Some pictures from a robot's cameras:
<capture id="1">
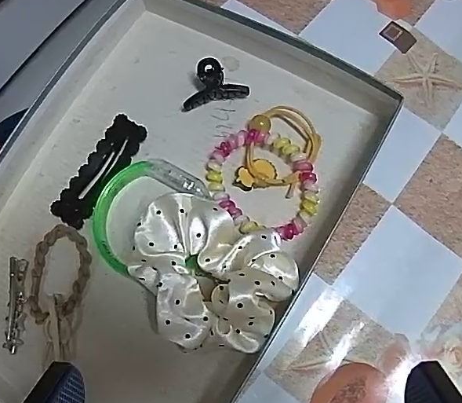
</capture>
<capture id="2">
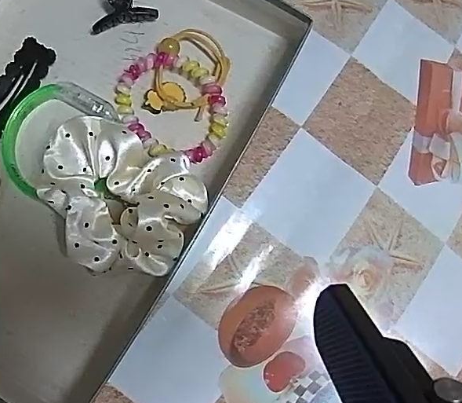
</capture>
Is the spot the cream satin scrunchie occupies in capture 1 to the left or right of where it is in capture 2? right
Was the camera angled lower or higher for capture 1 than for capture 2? higher
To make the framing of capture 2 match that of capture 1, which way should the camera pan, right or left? left
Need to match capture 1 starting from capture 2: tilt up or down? up
